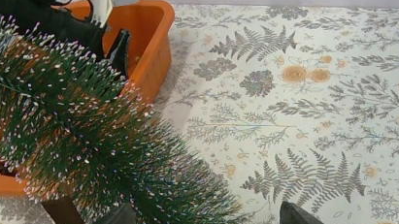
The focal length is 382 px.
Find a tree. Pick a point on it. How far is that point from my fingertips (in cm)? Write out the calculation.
Where the fingertips would meet: at (205, 214), depth ≈ 14.9 cm
Tree: at (118, 166), depth ≈ 23.4 cm
Forward = object depth - fingertip depth = 23.4 - 14.9 = 8.5 cm
Right of the fingertips ≈ -5.4 cm
Down from the fingertips ≈ -1.9 cm
Total distance = sqrt(forward^2 + right^2 + down^2) = sqrt(8.5^2 + (-5.4)^2 + (-1.9)^2) = 10.2 cm
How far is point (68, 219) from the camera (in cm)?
22.2
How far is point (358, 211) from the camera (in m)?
0.458
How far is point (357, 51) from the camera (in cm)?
61.1
